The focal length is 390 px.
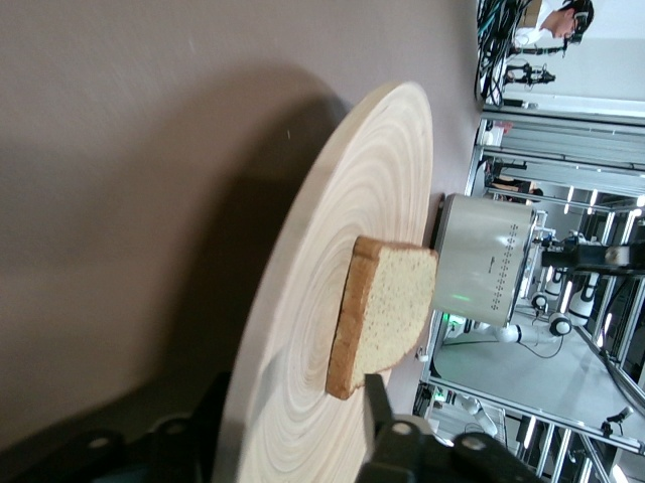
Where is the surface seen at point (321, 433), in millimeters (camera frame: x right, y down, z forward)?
(-2, 116, 240)

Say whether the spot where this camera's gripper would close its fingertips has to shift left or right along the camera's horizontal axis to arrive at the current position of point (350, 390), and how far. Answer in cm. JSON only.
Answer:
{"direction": "right", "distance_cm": 2.5}

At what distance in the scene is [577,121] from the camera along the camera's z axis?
1.128m

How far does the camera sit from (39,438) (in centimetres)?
9.8

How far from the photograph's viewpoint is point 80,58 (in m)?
0.088

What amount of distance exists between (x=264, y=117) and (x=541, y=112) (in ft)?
4.121

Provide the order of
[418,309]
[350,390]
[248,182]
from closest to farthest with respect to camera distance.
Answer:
[248,182]
[350,390]
[418,309]

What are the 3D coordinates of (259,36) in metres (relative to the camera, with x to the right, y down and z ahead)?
(-0.025, -0.078, 0.145)

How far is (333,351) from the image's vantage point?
22.7cm

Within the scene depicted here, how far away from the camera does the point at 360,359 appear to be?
0.791 feet

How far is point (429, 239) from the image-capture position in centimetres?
72.9

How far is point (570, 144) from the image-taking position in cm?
139.4

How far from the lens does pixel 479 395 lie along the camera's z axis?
1.951 m

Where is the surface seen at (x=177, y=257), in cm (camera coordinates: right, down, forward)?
(-5.0, 0.4, 13.1)

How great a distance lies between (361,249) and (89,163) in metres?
0.142

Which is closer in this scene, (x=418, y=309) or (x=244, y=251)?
(x=244, y=251)

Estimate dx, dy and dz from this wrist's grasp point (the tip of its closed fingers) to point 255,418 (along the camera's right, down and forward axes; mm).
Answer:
(-8, -18, -63)

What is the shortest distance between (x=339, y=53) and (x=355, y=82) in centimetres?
3.2

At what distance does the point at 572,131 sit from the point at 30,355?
4.718 ft

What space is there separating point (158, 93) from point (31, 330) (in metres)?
0.070

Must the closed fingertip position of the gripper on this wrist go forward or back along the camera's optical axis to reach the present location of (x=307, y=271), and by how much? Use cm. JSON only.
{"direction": "back", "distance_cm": 1.9}

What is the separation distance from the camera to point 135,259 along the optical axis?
0.377ft

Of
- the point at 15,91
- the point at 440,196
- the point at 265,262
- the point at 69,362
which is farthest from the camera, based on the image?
the point at 440,196

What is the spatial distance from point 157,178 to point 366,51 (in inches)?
7.15

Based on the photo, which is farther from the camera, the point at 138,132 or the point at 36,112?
the point at 138,132

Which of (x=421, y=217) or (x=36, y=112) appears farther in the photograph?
(x=421, y=217)

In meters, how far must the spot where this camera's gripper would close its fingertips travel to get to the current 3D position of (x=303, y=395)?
0.040
